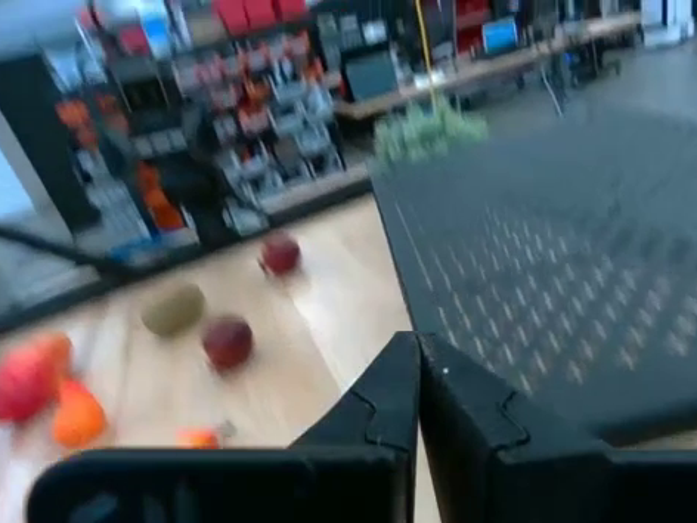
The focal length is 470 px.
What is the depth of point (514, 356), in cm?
16.4
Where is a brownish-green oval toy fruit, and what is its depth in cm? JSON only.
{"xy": [173, 312], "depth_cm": 53.2}
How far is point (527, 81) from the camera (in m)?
5.075
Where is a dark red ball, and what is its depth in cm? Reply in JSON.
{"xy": [228, 337], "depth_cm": 43.8}
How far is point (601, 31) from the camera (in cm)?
262.5
